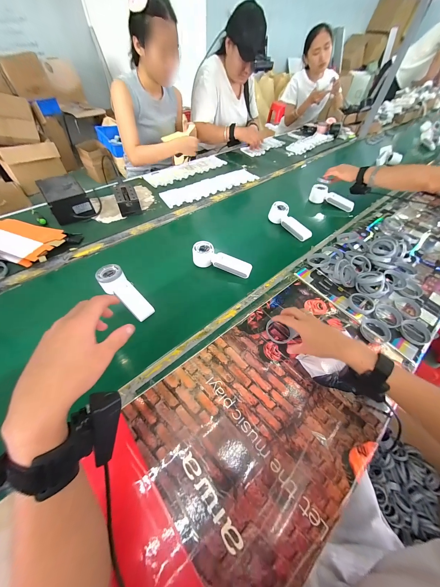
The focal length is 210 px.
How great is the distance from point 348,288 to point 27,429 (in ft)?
2.06

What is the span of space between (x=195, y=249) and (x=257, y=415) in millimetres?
411

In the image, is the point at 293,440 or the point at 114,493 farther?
the point at 293,440

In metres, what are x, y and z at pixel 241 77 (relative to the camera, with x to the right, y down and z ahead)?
(0.103, -1.029, 0.997)

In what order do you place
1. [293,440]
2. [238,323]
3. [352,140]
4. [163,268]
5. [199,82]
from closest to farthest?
[293,440]
[238,323]
[163,268]
[199,82]
[352,140]

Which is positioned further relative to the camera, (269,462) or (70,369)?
(269,462)

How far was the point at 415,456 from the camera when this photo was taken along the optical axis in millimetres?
787

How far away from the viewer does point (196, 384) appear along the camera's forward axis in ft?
1.29

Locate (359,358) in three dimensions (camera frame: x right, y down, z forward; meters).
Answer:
(0.222, 0.104, 0.334)

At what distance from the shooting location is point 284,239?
730 mm

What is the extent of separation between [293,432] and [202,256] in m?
0.43

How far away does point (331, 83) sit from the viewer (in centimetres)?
125.9

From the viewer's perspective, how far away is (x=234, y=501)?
29.9 cm

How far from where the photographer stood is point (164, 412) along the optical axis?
0.36 metres

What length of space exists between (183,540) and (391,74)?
1.88 meters

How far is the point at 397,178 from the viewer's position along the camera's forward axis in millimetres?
713

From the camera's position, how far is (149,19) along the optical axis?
2.281ft

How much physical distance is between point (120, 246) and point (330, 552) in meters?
0.80

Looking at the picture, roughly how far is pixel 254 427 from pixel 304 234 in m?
0.57

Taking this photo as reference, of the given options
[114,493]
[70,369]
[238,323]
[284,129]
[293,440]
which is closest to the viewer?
[70,369]

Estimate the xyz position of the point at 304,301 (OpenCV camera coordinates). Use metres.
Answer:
(0.209, 0.020, 0.519)

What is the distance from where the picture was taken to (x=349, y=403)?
385 mm

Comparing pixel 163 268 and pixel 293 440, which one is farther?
pixel 163 268
